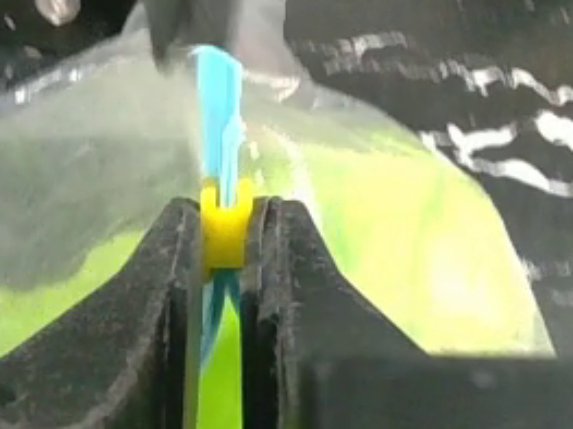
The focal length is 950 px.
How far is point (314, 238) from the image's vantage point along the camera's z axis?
0.122 metres

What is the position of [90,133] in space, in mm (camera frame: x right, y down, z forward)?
(-38, -16, 180)

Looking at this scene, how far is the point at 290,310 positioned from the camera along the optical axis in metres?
0.096

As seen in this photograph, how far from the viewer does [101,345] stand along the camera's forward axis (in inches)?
3.43

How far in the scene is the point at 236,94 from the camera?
0.149 m

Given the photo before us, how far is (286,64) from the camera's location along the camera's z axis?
0.447 meters

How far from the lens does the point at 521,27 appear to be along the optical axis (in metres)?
0.459

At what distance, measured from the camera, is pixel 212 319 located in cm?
12.9

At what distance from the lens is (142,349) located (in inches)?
3.38

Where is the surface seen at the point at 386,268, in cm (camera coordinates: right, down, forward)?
(1.8, 0.9, 17.2)

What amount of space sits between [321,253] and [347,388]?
7.7 centimetres

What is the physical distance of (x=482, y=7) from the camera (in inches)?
18.12

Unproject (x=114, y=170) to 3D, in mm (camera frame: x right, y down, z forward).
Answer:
(-32, -8, 174)
